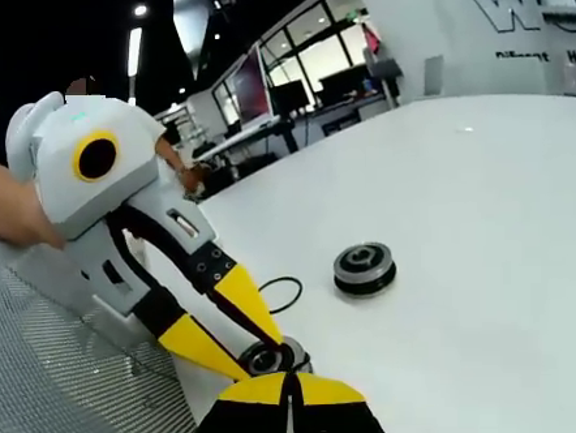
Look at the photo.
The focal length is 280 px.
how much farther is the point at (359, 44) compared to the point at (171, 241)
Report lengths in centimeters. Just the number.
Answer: 271.1
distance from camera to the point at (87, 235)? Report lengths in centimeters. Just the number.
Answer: 12.5
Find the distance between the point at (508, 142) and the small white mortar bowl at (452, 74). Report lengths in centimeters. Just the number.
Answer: not in frame
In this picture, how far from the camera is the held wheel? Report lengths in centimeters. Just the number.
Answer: 13.2
